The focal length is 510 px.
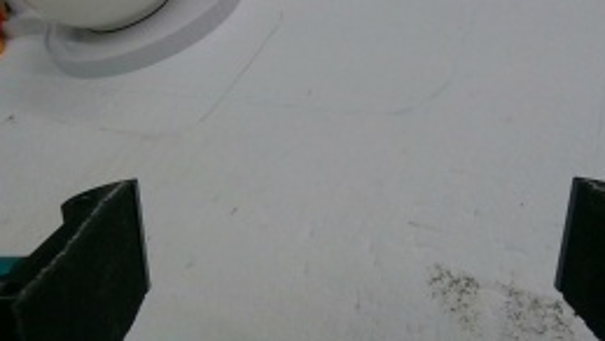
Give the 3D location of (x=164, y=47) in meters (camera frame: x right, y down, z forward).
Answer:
(-0.097, -0.086, 0.359)

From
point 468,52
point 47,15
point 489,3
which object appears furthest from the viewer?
point 47,15

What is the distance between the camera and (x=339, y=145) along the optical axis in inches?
10.01

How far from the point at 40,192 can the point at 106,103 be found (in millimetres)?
79

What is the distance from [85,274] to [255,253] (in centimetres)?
14.6

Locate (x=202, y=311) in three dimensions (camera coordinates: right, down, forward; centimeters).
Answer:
(-4.2, 5.8, 20.7)

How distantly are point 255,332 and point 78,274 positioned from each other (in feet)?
0.423

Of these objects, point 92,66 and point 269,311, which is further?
point 92,66

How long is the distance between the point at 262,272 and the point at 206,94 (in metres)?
0.144

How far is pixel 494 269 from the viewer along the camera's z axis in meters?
0.187

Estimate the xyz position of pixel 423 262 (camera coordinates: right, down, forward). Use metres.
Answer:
(0.047, 0.036, 0.196)

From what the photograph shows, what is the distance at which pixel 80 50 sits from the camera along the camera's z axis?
37.8 centimetres

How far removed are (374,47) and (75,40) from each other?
23.4cm

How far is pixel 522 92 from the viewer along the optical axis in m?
0.247

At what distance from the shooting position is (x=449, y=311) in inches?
7.09

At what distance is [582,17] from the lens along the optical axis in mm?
275

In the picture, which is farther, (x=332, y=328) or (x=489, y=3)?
(x=489, y=3)

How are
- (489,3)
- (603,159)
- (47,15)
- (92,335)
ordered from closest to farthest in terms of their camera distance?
(92,335), (603,159), (489,3), (47,15)

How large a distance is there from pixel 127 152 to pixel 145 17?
0.137m

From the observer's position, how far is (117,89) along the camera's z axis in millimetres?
351

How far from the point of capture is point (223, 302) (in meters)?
0.208

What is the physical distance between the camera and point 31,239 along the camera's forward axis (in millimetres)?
265
